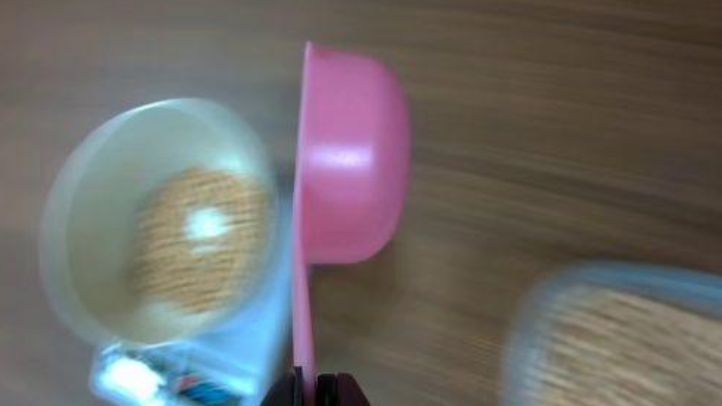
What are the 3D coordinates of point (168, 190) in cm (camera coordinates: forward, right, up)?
(36.5, -15.2, 1.0)

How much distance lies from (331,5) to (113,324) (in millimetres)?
320

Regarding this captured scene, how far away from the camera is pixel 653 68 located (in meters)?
0.350

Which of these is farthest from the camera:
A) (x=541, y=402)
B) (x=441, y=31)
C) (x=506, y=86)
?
(x=441, y=31)

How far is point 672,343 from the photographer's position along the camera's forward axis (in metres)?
0.269

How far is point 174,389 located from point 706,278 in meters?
0.354

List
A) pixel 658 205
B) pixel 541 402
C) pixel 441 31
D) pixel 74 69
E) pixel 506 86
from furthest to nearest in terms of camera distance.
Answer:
pixel 74 69
pixel 441 31
pixel 506 86
pixel 658 205
pixel 541 402

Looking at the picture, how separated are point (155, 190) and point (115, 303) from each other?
93mm

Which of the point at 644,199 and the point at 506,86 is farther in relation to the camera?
the point at 506,86

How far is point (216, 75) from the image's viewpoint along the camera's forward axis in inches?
17.41

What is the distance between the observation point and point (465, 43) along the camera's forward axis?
15.31 inches

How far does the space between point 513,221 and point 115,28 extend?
0.444 m

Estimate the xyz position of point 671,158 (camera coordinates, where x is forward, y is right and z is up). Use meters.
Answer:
(0.333, 0.203, 0.029)

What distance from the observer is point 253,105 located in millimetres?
424

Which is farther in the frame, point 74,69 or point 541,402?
point 74,69

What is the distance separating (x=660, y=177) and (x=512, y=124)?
10.1cm

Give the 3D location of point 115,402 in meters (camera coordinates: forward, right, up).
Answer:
(0.371, -0.204, -0.166)

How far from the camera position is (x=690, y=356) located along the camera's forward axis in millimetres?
268

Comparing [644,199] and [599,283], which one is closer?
[599,283]

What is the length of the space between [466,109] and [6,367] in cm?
48.2

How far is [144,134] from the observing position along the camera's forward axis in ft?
1.123

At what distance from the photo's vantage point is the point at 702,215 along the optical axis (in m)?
0.321

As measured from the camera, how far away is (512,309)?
33.3cm
